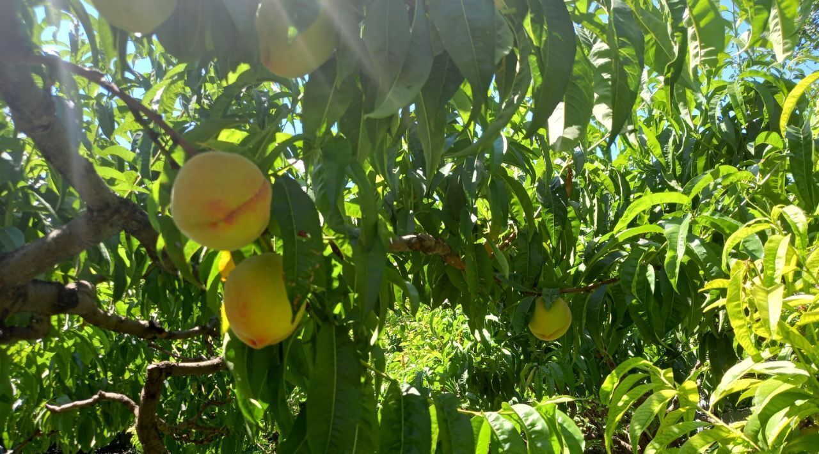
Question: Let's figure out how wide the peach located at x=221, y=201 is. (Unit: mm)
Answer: 71

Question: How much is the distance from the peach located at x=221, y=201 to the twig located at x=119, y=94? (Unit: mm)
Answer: 111

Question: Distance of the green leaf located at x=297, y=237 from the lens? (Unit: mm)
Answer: 512

